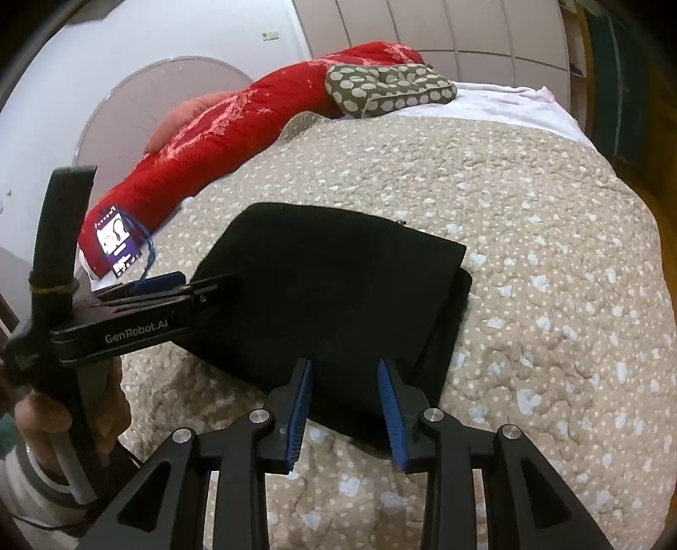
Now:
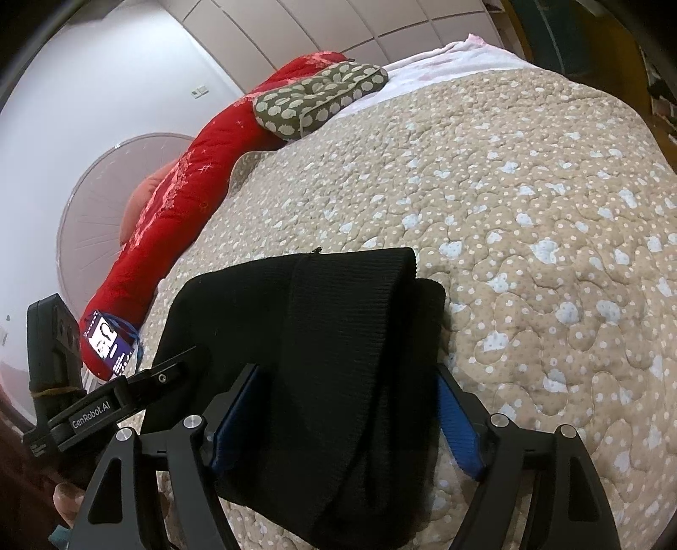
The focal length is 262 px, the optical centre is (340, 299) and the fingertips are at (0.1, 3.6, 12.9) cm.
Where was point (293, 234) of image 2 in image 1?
[349, 201]
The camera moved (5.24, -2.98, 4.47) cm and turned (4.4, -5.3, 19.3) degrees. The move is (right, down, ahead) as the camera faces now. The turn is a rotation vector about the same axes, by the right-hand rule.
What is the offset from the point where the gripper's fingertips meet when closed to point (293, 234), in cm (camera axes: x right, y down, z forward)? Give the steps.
In image 1: (349, 201)
Lens distortion: small
Without the rotation = (349, 201) rotated by (-4.4, 5.3, -19.3) degrees = (343, 221)
Shift in x = 343 − 293 = 50 px
Pixels from centre = 343 − 340 = 3 px
Depth = (focal length × move right − pixels from centre × move ahead) ÷ shift = (262 × 5.24 − 3 × 4.47) ÷ 50 = (1372.88 − 13.41) ÷ 50 = 1359.47 ÷ 50 = 27.2 cm
Right of the camera ≈ -5.1 cm
Down from the camera ≈ -7.1 cm
Offset = (right, down, depth) − fingertips = (-5.1, -7.1, 27.2) − (0.1, 3.6, 12.9) = (-5.2, -10.7, 14.3) cm
Is that point where the fingertips would close? no
